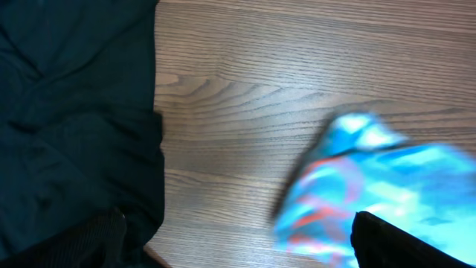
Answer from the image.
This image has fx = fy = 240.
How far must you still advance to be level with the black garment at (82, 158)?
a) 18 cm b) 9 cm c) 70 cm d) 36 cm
a
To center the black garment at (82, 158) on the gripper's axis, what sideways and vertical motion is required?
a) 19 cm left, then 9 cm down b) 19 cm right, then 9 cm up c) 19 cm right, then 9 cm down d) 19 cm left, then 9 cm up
a
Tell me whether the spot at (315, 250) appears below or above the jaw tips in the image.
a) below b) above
a
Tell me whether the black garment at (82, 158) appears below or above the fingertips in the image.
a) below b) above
b
